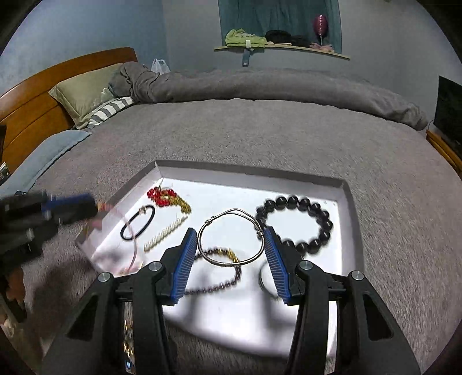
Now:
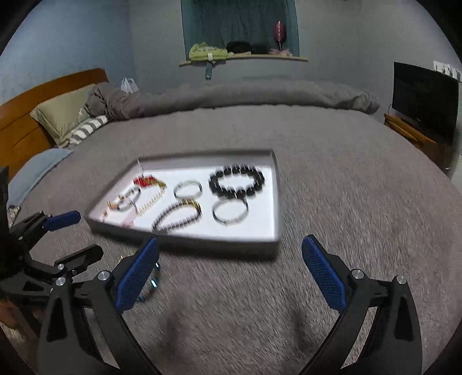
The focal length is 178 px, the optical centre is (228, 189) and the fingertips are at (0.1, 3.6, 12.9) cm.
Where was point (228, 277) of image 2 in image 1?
out of view
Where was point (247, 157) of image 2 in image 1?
[307, 183]
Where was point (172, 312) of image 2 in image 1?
out of view
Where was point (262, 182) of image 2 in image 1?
[330, 229]
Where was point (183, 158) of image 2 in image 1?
[217, 171]
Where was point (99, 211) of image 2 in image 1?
[97, 238]
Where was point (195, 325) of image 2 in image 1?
out of view
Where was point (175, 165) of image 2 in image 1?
[205, 177]
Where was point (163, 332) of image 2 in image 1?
out of view
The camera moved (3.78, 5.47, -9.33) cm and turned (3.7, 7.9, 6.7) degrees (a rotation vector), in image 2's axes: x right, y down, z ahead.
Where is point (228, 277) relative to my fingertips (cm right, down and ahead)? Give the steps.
Same point in image 1: out of view, so can't triangulate
Depth by eye: about 16.0 cm
Right of the camera: about 0.0 cm
Down from the camera: about 8.7 cm
From the fingertips = (right, down, depth) - fingertips = (0.0, 8.7, 16.0) - (0.1, 3.6, 12.9) = (-0.1, 5.1, 3.1) cm
Between the fingers? no
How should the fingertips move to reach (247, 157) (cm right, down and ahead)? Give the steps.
Same point in image 1: (307, 183)
Lens distortion: too large to triangulate
Depth by eye: about 31.2 cm
Right of the camera = (x - centre x) * depth / focal length = (247 - 228) * 31.2 / 178 = 3.3 cm
Down from the camera = (y - centre y) * depth / focal length = (157 - 189) * 31.2 / 178 = -5.6 cm
From the fingertips = (right, down, depth) - fingertips = (3.3, -5.6, 31.2) - (0.1, 3.6, 12.9) = (3.2, -9.2, 18.3) cm
Between the fingers? no
